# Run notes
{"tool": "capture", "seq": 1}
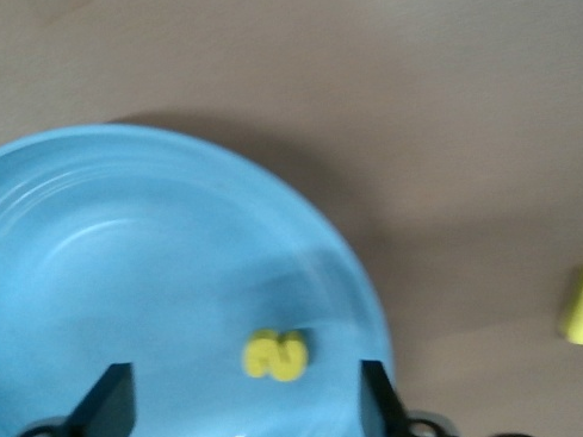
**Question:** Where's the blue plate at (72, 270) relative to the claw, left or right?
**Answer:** Left

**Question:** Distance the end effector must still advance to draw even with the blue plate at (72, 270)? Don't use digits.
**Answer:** Three centimetres

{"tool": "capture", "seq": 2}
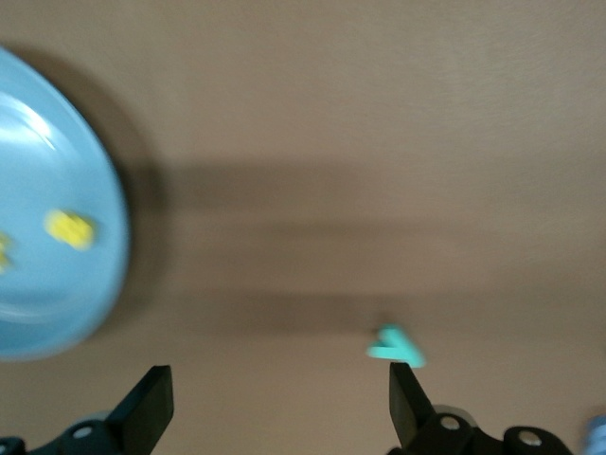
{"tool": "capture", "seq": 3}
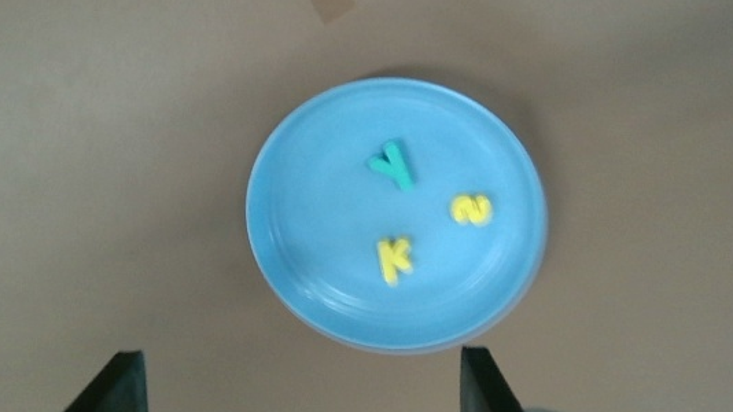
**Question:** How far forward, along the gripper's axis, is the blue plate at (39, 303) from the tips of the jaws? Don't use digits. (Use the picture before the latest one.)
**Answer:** Nine centimetres

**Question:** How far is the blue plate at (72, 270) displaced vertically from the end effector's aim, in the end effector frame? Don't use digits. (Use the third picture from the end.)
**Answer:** Up: three centimetres

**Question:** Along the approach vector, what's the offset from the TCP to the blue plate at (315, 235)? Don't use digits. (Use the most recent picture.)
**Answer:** Twenty-two centimetres

